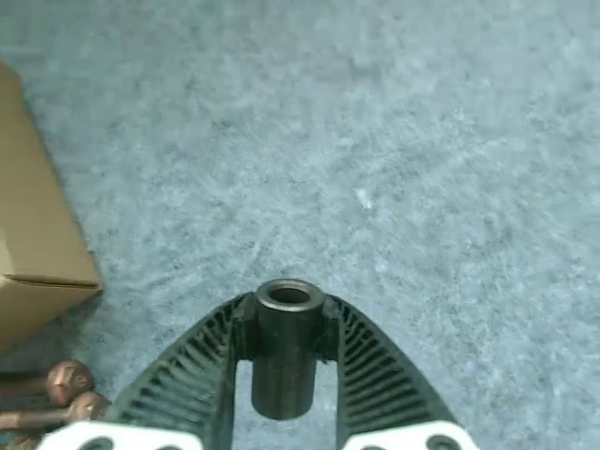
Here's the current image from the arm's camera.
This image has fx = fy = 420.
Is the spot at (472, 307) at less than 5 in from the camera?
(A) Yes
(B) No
B
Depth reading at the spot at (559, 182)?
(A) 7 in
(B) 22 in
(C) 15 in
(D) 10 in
A
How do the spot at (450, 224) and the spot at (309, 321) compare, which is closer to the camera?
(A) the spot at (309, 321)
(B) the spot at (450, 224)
A
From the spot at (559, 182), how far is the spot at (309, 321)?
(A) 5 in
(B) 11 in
A
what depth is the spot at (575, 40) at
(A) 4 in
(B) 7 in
B
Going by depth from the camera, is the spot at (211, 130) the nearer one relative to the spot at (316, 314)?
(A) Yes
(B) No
B
